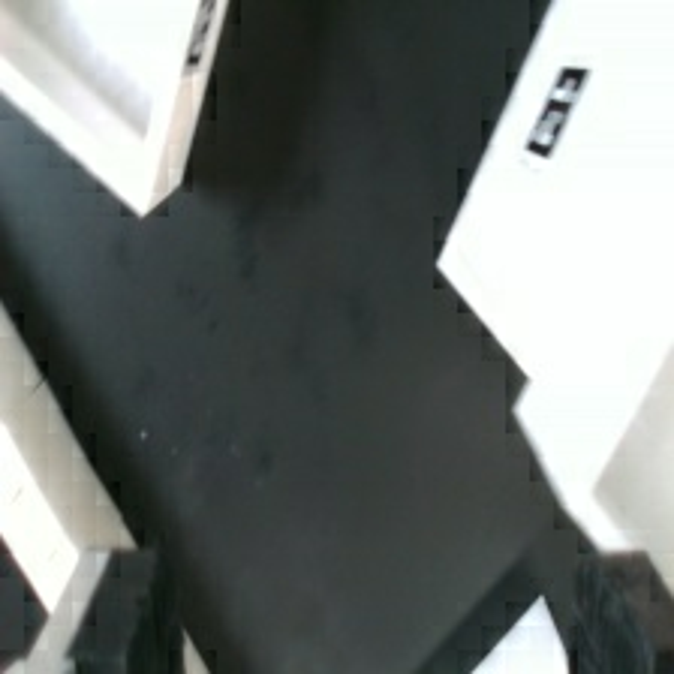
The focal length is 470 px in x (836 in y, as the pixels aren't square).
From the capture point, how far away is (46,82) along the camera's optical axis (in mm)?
172

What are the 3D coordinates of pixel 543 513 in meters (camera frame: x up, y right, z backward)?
(-0.052, 0.102, -0.241)

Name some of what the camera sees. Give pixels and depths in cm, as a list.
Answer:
- housing (573,212): 13.6 cm

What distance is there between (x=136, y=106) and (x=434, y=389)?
0.495 ft

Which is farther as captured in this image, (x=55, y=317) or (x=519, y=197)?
(x=55, y=317)

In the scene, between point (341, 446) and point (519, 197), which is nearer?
point (519, 197)

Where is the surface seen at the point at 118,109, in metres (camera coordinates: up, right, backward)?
(0.053, -0.094, -0.202)

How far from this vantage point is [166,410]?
0.226 metres

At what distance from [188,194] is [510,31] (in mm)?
144

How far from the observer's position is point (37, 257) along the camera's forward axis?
21.2cm

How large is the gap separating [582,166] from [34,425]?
221 millimetres

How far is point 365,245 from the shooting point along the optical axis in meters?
0.216

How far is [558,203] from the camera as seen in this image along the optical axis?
0.474ft

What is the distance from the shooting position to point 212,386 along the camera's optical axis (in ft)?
0.737

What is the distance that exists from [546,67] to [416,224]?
6.2 centimetres

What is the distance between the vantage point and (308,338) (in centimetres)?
22.2

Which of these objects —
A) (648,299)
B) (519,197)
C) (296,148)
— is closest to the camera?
(648,299)

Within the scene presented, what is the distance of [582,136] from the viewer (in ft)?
0.473
